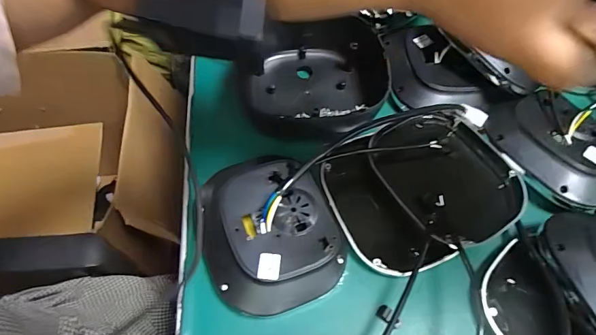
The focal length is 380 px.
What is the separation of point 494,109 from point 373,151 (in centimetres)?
14.3

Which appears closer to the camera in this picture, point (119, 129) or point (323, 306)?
point (323, 306)

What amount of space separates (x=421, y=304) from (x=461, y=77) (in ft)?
0.801

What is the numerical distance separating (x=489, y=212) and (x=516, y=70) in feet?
0.476

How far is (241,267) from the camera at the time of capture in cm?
30.6

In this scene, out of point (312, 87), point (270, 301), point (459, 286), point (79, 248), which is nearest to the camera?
point (270, 301)

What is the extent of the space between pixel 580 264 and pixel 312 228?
0.681 feet

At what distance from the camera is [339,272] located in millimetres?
321

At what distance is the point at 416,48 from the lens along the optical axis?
43.9 cm

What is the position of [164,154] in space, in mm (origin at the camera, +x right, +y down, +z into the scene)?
(-315, -31, 905)

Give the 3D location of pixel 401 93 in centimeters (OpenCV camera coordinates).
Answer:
(11.3, -8.1, 42.2)

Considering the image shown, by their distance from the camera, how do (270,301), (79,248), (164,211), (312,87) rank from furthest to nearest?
(164,211)
(79,248)
(312,87)
(270,301)

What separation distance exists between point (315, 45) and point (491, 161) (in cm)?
22.6

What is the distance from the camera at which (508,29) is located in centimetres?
17.0

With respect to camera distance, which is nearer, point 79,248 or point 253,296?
point 253,296

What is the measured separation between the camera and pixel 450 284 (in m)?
0.333

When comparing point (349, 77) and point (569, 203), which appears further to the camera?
point (349, 77)

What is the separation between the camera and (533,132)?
38.4cm

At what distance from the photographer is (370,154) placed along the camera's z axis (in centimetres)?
37.0

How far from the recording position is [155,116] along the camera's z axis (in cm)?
86.4

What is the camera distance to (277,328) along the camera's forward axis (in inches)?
12.34

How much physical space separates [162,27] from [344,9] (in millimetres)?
95

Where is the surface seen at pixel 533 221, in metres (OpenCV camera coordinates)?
(0.227, 0.052, 0.370)
